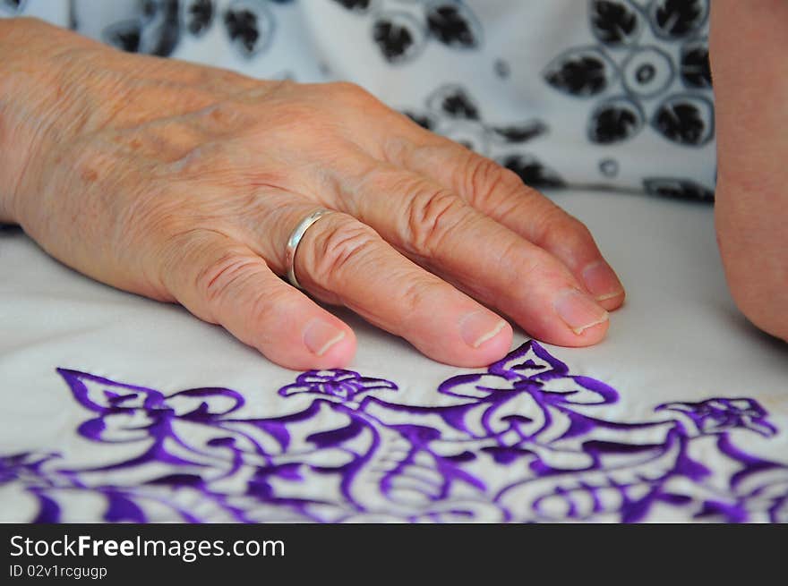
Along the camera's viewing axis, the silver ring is forty centimetres out.
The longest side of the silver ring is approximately two centimetres.
